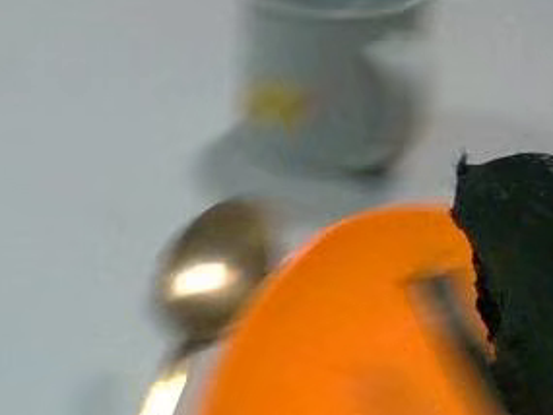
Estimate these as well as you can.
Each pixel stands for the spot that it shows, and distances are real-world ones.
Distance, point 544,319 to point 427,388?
~153 millimeters

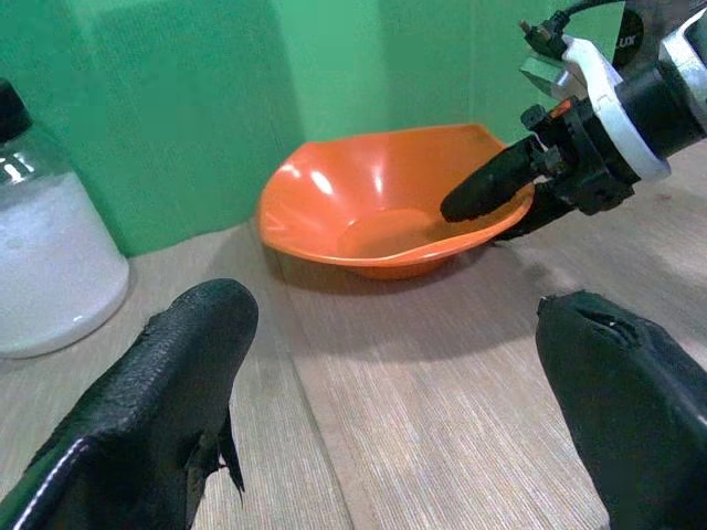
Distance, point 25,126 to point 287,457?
~251 millimeters

